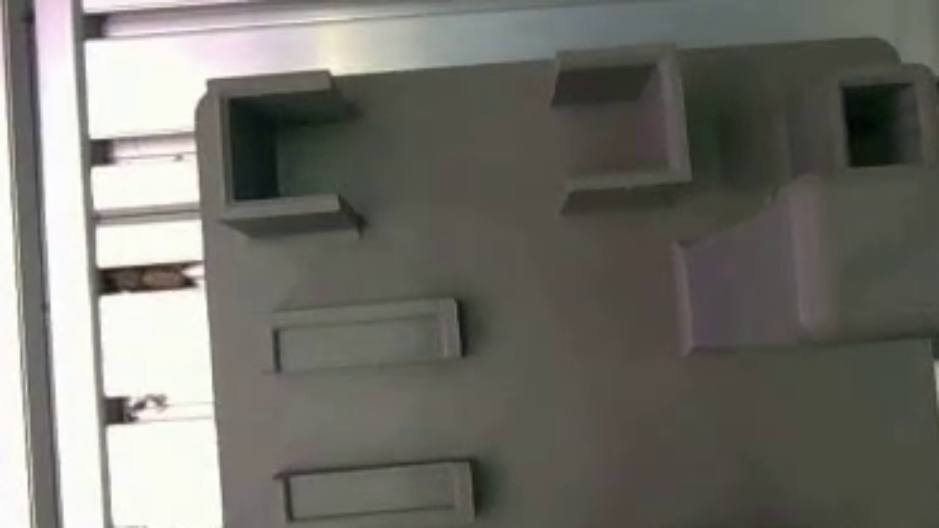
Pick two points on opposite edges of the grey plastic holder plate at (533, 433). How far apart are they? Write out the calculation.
True span ≈ 21.6 cm
Opposite edges: (220, 431), (933, 376)
Apparent span = √((933 − 220)² + (431 − 376)²) = 715 px
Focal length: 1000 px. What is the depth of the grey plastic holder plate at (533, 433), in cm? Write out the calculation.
Depth = focal length × true span ÷ apparent span = 1000 × 21.6 ÷ 715 = 30.2 cm
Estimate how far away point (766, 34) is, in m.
0.31
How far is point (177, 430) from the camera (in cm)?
30.5
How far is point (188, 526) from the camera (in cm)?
30.5
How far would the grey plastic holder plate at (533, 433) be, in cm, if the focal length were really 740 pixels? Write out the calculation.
Depth = focal length × true span ÷ apparent span = 740 × 21.6 ÷ 715 = 22.4 cm
